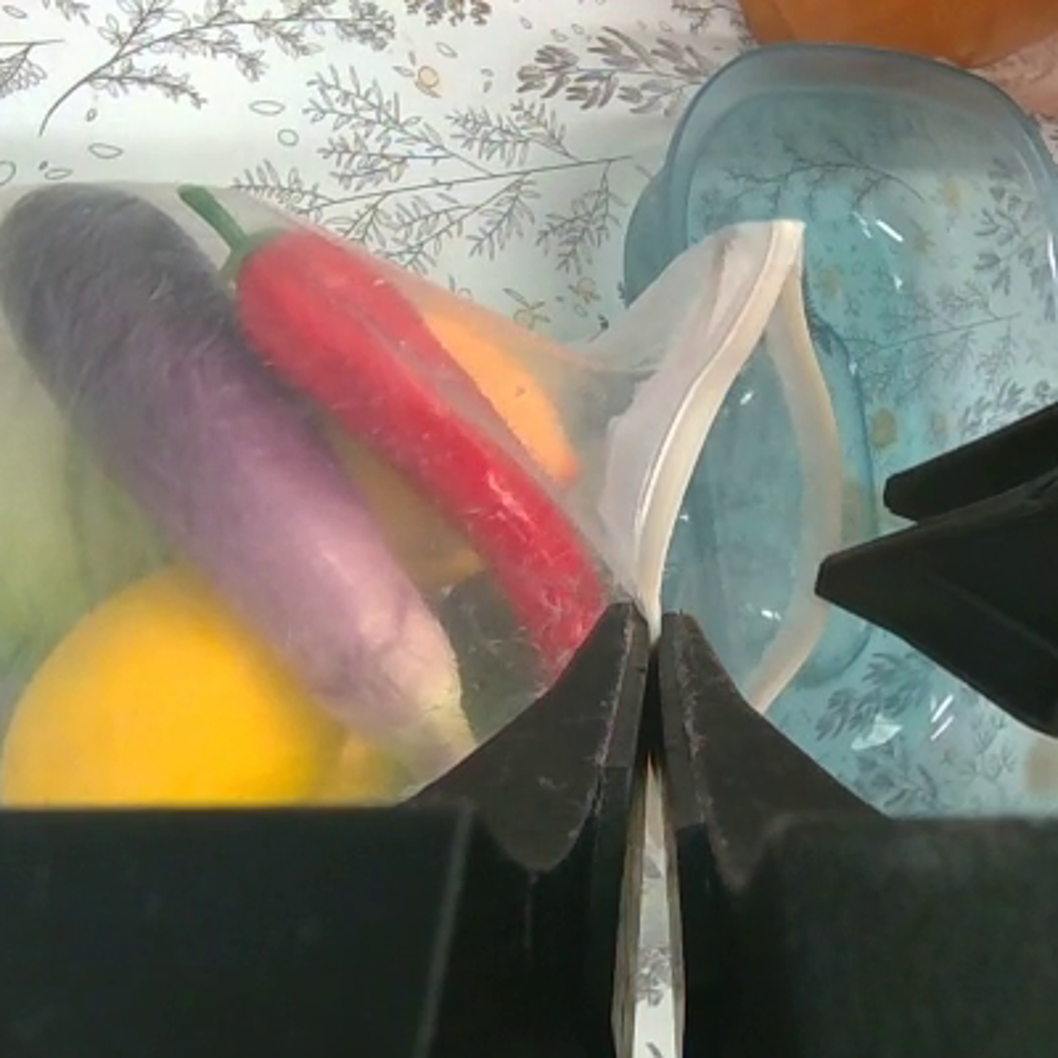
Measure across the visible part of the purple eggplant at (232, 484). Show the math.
Real size ≈ 4.1 cm
Opposite edges: (163, 529), (316, 430)
Size in the image = sqrt((316 - 163)^2 + (529 - 430)^2) = 182 px
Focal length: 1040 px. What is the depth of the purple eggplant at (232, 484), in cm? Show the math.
Distance = focal length * real size / size in the image = 1040 * 4.1 / 182 = 23.4 cm
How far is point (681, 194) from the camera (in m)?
0.36
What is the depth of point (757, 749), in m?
0.09
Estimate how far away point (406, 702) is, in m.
0.21
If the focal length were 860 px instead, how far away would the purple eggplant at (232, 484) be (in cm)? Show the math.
Distance = focal length * real size / size in the image = 860 * 4.1 / 182 = 19.4 cm
